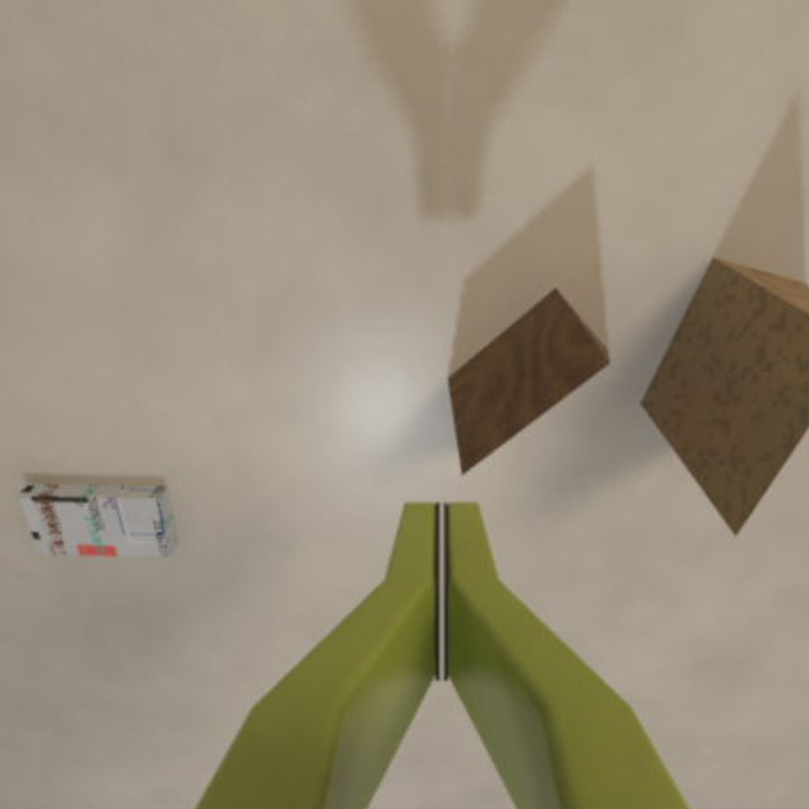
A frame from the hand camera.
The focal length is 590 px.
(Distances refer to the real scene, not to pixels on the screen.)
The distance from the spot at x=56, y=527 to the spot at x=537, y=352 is 20.3 centimetres.
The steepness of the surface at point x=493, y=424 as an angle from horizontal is 90 degrees.
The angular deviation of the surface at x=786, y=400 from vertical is 0 degrees.
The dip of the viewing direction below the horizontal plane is 61 degrees.
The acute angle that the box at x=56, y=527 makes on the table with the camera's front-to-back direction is 88 degrees.
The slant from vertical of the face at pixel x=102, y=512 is 90 degrees.
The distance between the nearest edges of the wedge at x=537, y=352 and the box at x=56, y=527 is 12.4 centimetres.
